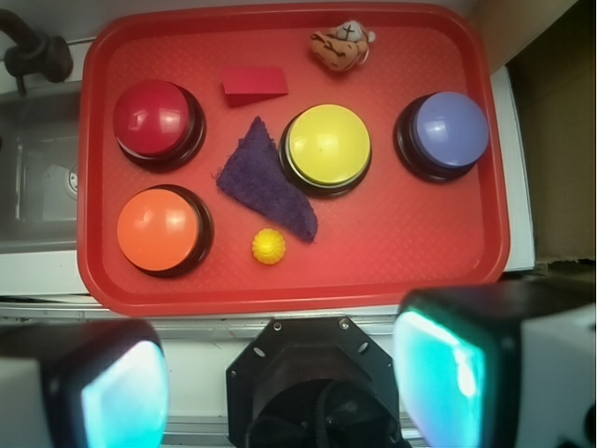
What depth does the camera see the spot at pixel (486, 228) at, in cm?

29.8cm

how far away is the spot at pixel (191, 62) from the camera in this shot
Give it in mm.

307mm

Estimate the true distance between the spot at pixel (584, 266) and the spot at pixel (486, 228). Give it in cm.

9.9cm

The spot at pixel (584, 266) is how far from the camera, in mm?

265mm

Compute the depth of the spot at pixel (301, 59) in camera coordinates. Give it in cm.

31.1cm

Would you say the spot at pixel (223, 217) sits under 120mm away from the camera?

no

